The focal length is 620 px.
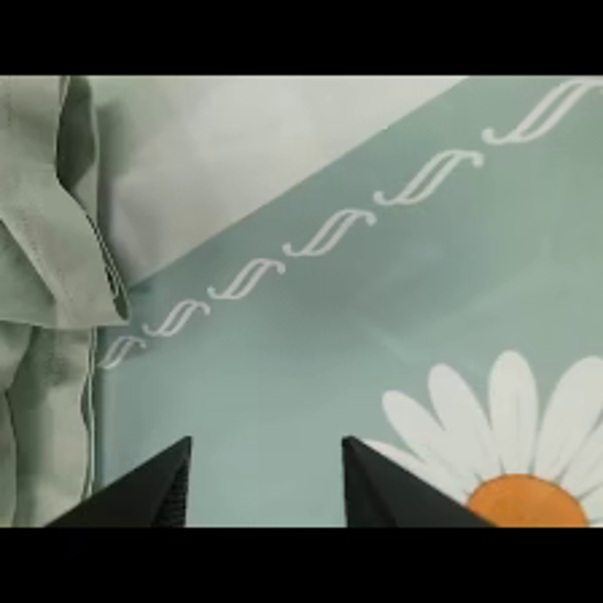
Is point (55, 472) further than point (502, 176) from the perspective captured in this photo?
Yes

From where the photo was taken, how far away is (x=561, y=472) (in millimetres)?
205

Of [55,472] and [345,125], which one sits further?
[55,472]

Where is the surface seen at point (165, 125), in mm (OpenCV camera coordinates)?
(-35, -77, 227)

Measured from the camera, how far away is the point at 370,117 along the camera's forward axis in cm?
19.6

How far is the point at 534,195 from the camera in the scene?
0.605 ft

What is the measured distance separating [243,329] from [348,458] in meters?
0.08

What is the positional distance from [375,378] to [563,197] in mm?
85

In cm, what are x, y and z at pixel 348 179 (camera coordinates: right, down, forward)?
(2.9, -5.2, 20.5)

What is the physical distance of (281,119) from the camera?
0.681 ft

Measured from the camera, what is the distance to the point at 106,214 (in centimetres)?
25.1

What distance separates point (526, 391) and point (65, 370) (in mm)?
194

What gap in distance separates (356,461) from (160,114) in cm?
14.3

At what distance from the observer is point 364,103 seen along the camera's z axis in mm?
195

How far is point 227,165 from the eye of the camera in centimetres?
22.1

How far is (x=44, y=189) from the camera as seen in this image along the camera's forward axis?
0.824 feet

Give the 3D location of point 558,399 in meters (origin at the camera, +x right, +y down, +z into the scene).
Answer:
(0.096, 0.021, 0.199)

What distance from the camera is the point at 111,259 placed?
25.7cm

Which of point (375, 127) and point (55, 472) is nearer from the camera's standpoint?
point (375, 127)

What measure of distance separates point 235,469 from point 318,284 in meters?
0.09

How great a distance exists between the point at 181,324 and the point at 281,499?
0.273 feet
